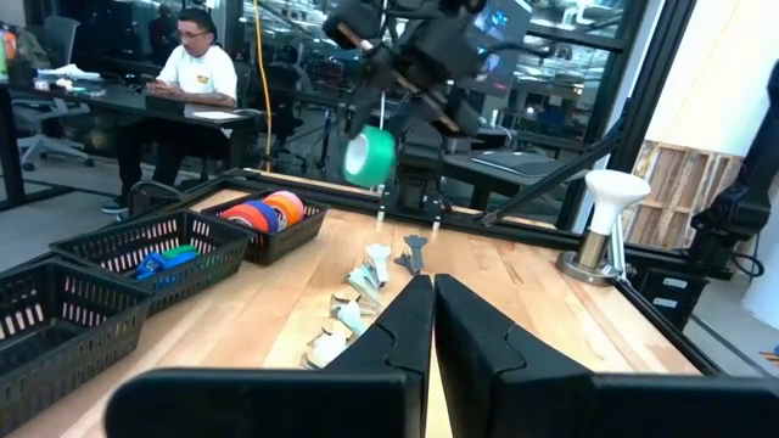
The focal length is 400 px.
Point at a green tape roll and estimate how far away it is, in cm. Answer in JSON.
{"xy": [369, 158], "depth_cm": 39.4}
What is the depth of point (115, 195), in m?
2.769
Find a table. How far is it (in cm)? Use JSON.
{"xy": [107, 102], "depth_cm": 186.4}
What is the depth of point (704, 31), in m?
2.801
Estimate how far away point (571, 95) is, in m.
3.473
